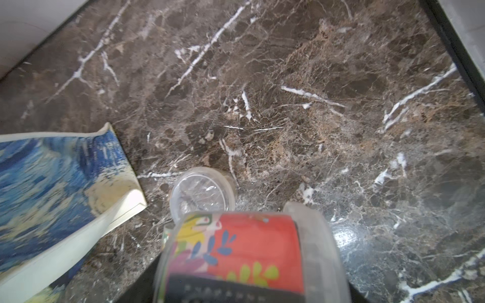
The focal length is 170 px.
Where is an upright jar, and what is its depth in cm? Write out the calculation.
Pixel: (201, 194)
Opposite edges: (169, 199), (230, 184)
Apparent size = sqrt((230 - 169)^2 + (199 - 184)^2) = 63 px
Physical size: about 7.7 cm
Distance from the camera = focal length * physical size / apparent size = 170 * 7.7 / 63 = 20.8 cm
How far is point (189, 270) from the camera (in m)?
0.055
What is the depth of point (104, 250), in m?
0.308
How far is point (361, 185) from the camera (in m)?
0.215
